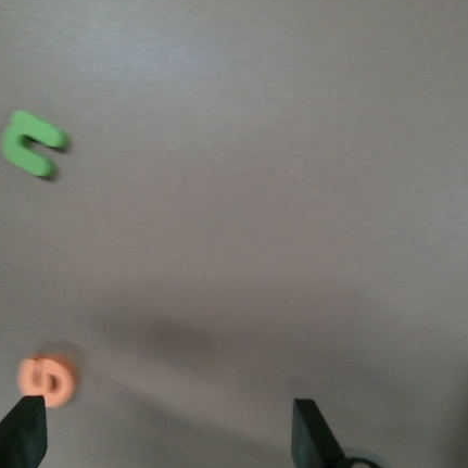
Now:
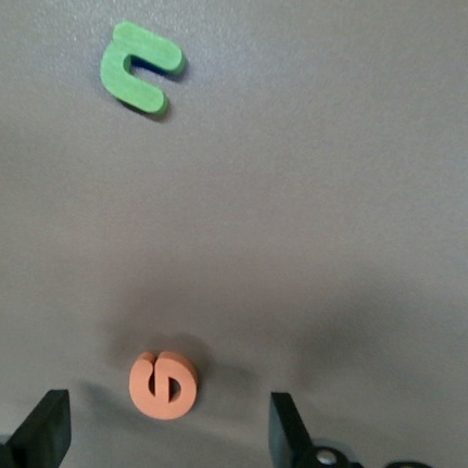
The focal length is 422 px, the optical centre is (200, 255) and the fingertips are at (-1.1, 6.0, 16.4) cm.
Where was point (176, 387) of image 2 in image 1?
[56, 381]
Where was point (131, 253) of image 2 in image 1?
[28, 278]
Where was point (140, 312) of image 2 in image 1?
[31, 322]
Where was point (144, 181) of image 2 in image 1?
[37, 225]
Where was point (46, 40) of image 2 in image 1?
out of view
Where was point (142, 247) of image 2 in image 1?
[36, 273]
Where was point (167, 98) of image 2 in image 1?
[54, 165]
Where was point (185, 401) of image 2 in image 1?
[61, 392]
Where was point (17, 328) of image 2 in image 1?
out of view
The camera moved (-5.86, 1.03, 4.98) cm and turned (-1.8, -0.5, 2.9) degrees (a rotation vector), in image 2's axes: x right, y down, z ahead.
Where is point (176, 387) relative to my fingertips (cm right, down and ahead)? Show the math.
Match in image 1: (56, 381)
Lens distortion: small
Corrected for the turn = (56, 381) rotated by (1.8, 0.5, -2.9) degrees = (68, 373)
Disparity in x = 68 - 176 = -108 px
Pixels from centre = 68 - 200 = -132 px
Depth = (focal length * move right - pixels from centre * move ahead) / disparity = (422 * (-5.86) - (-132) * 4.98) / (-108) = (-2472.92 - (-657.36)) / (-108) = -1815.56 / (-108) = 16.8 cm
Right of the camera = (x - centre x) * depth / focal length = (176 - 200) * 16.8 / 422 = -1.0 cm
Down from the camera = (y - centre y) * depth / focal length = (387 - 255) * 16.8 / 422 = 5.3 cm
From the fingertips = (right, down, depth) - fingertips = (-1.0, 5.3, 16.8) - (-1.1, 6.0, 16.4) = (0.1, -0.7, 0.4) cm
Is that point where the fingertips would close? yes
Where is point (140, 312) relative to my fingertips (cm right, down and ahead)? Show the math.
Match in image 1: (31, 322)
Lens distortion: small
Corrected for the turn = (31, 322) rotated by (1.8, 0.5, -2.9) degrees = (39, 317)
Disparity in x = 39 - 140 = -101 px
Pixels from centre = 39 - 200 = -161 px
Depth = (focal length * move right - pixels from centre * move ahead) / disparity = (422 * (-5.86) - (-161) * 4.98) / (-101) = (-2472.92 - (-801.78)) / (-101) = -1671.14 / (-101) = 16.5 cm
Right of the camera = (x - centre x) * depth / focal length = (140 - 200) * 16.5 / 422 = -2.3 cm
Down from the camera = (y - centre y) * depth / focal length = (312 - 255) * 16.5 / 422 = 2.2 cm
From the fingertips = (right, down, depth) - fingertips = (-2.3, 2.2, 16.5) - (-1.1, 6.0, 16.4) = (-1.2, -3.8, 0.1) cm
Is that point where the fingertips would close? no
